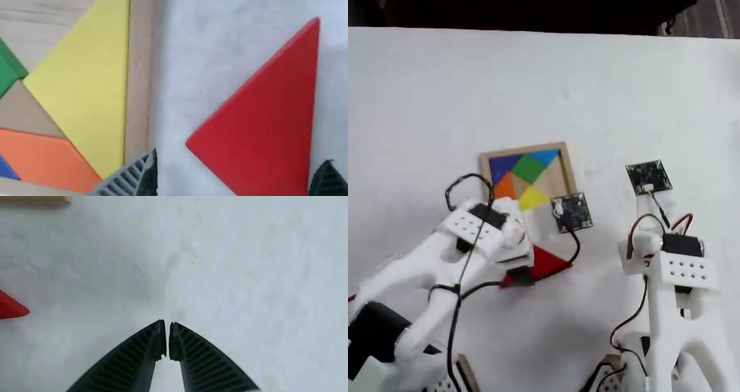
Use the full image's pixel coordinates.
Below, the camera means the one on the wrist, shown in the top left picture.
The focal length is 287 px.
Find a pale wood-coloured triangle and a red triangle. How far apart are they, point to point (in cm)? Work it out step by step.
Pale wood-coloured triangle: at (25, 110), depth ≈ 14.2 cm
Red triangle: at (270, 129), depth ≈ 12.1 cm
Offset across the image ≈ 11.4 cm
Depth offset = 14.2 − 12.1 = 2.1 cm
Straight-line distance = √(offset across the image² + depth offset²) = √(11.4² + 2.1²) = 11.6 cm
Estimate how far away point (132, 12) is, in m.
0.123
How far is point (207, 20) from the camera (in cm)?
11.9
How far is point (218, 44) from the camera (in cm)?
12.0
